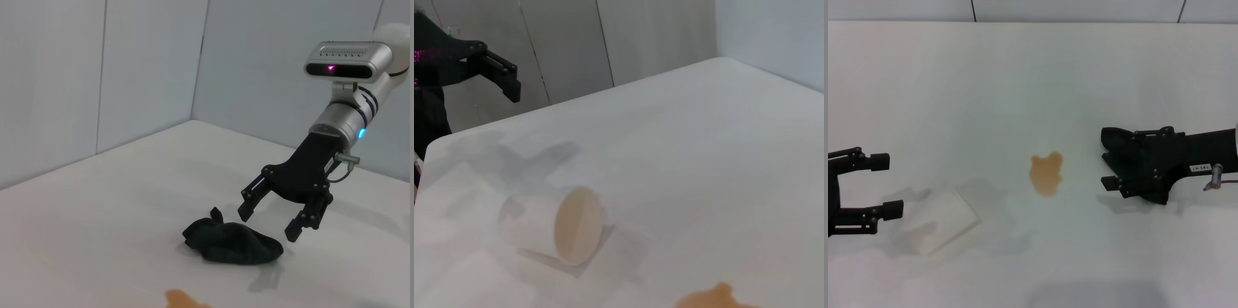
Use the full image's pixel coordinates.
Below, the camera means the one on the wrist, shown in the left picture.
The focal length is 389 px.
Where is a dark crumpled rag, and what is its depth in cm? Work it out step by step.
Position in the image: (230, 244)
Edge pixels: (192, 223), (265, 263)
Span in the image = √((265 - 192)² + (263 - 223)²) = 83 px
Real span ≈ 11.0 cm
Depth = focal length · real span / span in the image = 389 · 11.0 / 83 = 51.6 cm
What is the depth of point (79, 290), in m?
0.413
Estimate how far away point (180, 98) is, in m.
0.977
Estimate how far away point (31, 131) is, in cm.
59.2
